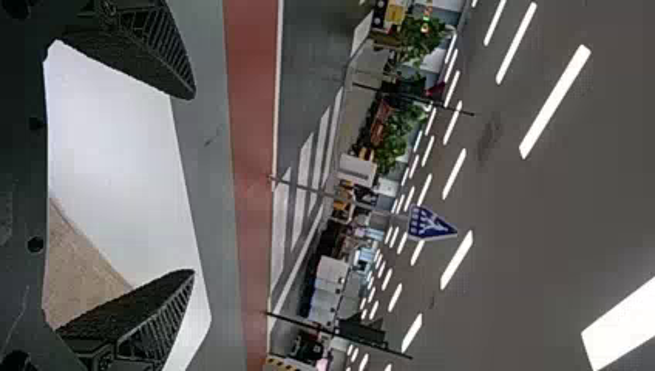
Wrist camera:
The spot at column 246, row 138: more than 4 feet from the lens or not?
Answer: yes
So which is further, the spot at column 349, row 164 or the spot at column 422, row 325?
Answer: the spot at column 349, row 164
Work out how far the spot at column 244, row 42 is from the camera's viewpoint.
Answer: 7.5 feet
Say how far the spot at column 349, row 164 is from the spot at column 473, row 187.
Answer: 10.7 feet
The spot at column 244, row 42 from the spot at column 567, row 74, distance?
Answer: 10.5 feet
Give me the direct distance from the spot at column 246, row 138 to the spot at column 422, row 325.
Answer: 17.1 feet
